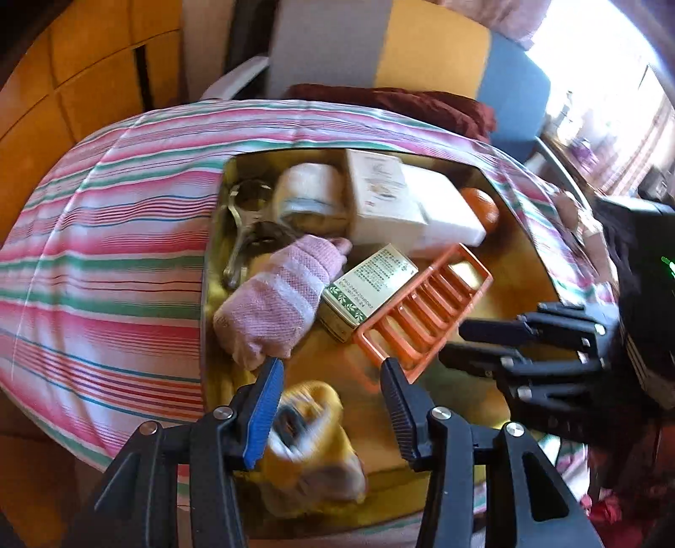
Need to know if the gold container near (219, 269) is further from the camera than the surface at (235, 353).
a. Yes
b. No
a
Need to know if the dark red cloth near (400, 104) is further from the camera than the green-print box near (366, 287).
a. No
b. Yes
b
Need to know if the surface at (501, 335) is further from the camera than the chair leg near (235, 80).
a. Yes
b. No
b
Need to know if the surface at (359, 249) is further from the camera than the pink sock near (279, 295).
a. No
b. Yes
b
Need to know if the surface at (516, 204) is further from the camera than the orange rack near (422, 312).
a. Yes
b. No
a
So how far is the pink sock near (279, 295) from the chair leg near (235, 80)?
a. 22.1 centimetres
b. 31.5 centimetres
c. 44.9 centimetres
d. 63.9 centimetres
d
